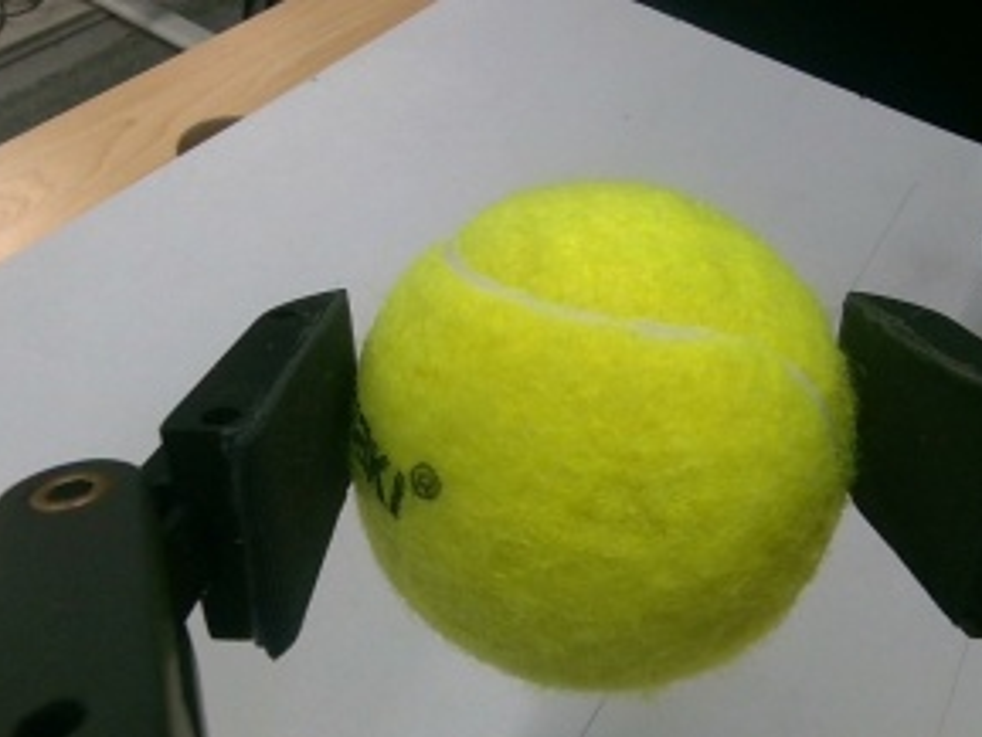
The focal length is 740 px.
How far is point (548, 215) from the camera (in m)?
0.078
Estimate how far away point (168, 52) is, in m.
1.569
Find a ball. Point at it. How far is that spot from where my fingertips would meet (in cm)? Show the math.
Where the fingertips would meet: pixel (579, 375), depth ≈ 10.8 cm
Ball: pixel (599, 436), depth ≈ 6.6 cm
Forward = object depth - fingertip depth = 6.6 - 10.8 = -4.2 cm
Right of the fingertips ≈ 0.0 cm
Down from the fingertips ≈ 0.7 cm
Distance = sqrt(forward^2 + right^2 + down^2) = sqrt((-4.2)^2 + 0.0^2 + 0.7^2) = 4.3 cm
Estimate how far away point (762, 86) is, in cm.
43.9
